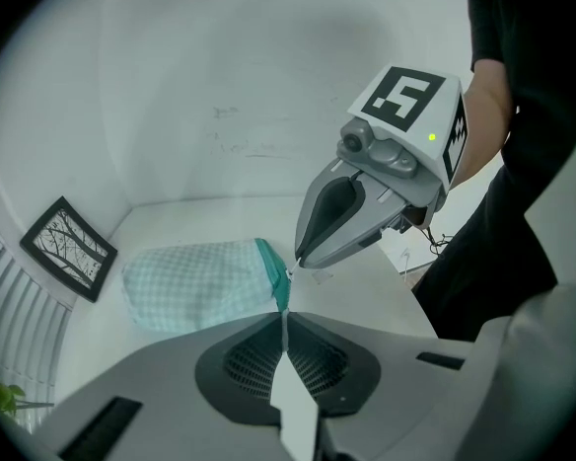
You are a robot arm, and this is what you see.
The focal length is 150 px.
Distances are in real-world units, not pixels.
<question>Checking: how far is the point at (338, 186) from the point at (371, 124)?</question>
<answer>6.2 centimetres</answer>
<question>Which is the more faraway one, the point at (371, 124) or the point at (332, 109)?</question>
<answer>the point at (332, 109)</answer>
<question>Which is the far one, the point at (354, 167) or the point at (305, 325)?</question>
<answer>the point at (354, 167)</answer>
<question>please estimate depth for the point at (194, 320)</question>
<answer>14.1 centimetres</answer>
<question>Say the depth of the point at (338, 186).</question>
<answer>14.1 centimetres</answer>
<question>Give the 3D distance separating the point at (332, 109) and the point at (170, 242).</question>
<answer>45.4 centimetres</answer>
<question>Could you work out the distance between the point at (194, 320) and the point at (305, 325)?</question>
<answer>14.1 centimetres</answer>
<question>What is the depth value of the point at (170, 242)?</question>
<answer>24.9 centimetres</answer>
